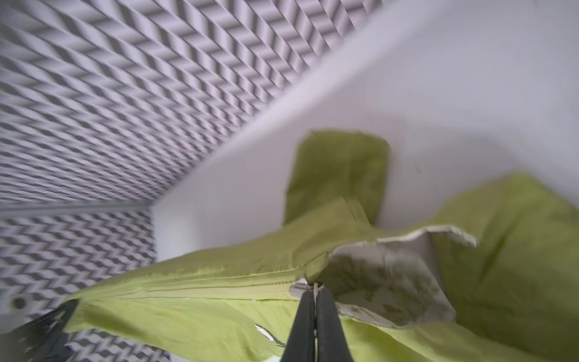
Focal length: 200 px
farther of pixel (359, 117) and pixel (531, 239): pixel (359, 117)
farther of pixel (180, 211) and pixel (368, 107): pixel (180, 211)
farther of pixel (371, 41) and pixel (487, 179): pixel (371, 41)
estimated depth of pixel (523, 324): 18.0cm
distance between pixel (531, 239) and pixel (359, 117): 23.7cm
